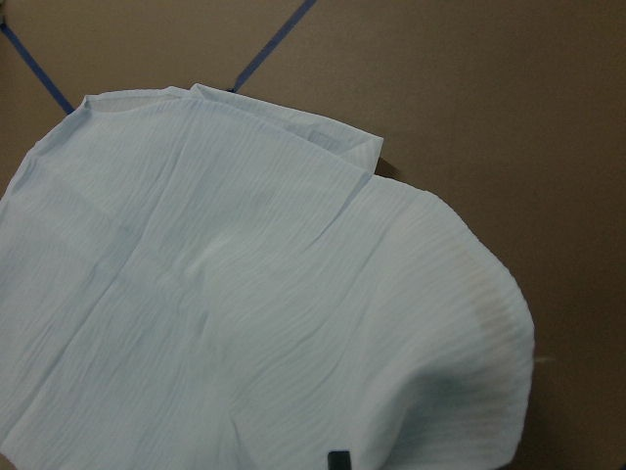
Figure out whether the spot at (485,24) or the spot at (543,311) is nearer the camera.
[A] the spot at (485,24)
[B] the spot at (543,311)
[B]
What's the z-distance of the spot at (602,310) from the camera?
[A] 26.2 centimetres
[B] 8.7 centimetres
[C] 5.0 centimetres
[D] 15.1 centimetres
[A]
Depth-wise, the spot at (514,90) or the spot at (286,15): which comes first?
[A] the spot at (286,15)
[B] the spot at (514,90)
[B]
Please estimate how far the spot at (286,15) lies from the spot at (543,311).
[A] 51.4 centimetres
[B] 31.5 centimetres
[B]
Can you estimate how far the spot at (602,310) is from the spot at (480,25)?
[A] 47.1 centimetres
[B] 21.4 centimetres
[B]
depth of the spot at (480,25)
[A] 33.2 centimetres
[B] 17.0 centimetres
[A]
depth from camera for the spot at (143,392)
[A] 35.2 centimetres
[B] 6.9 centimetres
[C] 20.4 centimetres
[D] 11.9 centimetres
[A]
